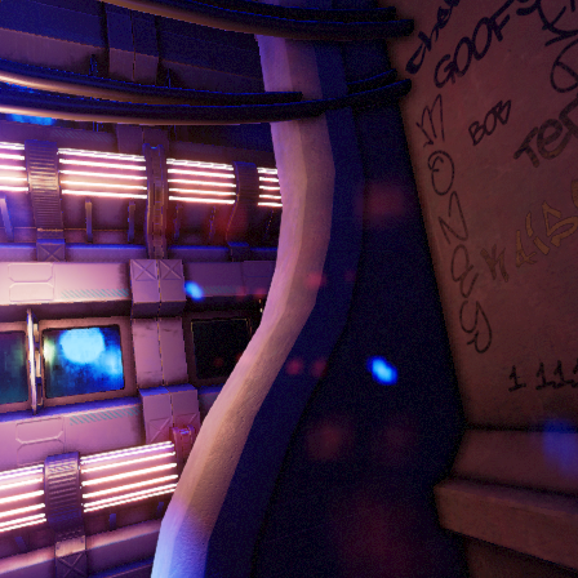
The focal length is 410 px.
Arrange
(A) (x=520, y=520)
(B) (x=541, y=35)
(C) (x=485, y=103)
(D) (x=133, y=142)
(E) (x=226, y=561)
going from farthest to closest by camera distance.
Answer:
(D) (x=133, y=142)
(C) (x=485, y=103)
(B) (x=541, y=35)
(A) (x=520, y=520)
(E) (x=226, y=561)

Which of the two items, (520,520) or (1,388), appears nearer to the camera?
(520,520)

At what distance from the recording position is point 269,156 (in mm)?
8740

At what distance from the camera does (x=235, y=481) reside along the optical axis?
341 cm

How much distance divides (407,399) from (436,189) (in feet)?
8.79

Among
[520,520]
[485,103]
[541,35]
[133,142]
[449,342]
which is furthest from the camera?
[133,142]

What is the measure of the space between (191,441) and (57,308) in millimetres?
2975

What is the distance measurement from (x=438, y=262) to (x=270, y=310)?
7.53 feet

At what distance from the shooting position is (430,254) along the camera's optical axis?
553cm

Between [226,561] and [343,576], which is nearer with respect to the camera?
[226,561]

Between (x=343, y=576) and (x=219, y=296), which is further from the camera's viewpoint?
(x=219, y=296)

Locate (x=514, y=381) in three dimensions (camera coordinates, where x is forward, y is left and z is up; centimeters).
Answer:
(448, -243, -102)

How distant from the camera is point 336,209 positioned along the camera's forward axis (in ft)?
15.5

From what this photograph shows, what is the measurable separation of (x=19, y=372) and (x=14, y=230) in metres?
2.30

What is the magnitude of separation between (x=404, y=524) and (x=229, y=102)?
4963mm

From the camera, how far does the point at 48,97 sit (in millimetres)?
3625

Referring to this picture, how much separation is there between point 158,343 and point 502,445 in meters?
5.38

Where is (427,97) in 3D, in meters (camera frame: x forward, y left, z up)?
(5.58, -1.76, 2.41)

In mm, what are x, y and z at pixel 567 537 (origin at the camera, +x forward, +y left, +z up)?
(3287, -2271, -2042)

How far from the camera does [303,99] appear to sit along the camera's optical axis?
5.18m

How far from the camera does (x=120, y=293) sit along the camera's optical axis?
21.9ft

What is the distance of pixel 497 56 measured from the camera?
15.5ft

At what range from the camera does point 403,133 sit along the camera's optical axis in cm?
592
